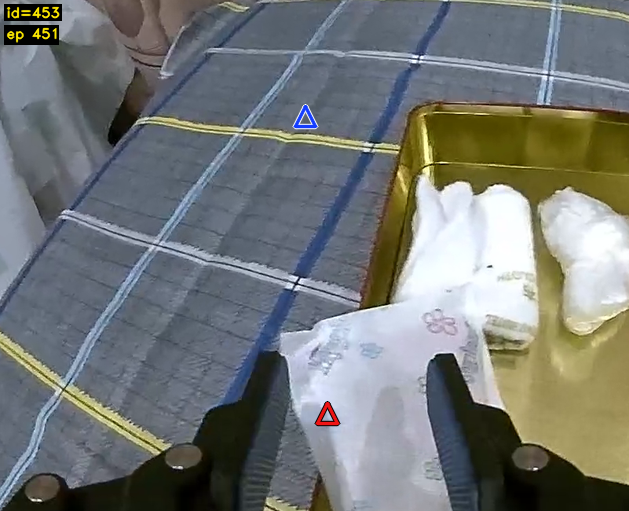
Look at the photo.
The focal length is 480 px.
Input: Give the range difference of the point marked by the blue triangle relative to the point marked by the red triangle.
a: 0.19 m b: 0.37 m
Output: a
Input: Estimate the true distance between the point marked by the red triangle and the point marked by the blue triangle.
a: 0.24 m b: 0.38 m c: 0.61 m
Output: a
